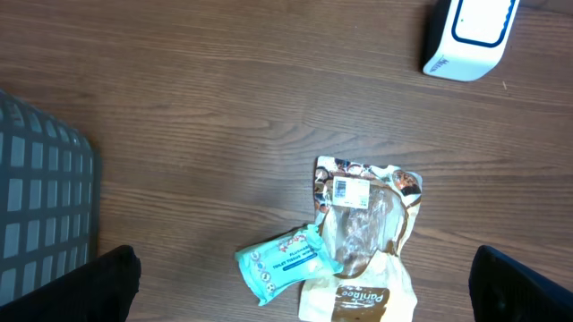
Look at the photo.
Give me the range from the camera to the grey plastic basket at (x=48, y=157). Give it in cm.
approx. 28.3 cm
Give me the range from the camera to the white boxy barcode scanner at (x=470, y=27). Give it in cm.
approx. 38.1 cm
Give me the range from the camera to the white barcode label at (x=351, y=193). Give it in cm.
approx. 39.9 cm
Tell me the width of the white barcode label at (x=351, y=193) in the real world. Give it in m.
approx. 0.046 m
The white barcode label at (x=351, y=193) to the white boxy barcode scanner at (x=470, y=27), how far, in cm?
approx. 27.2 cm
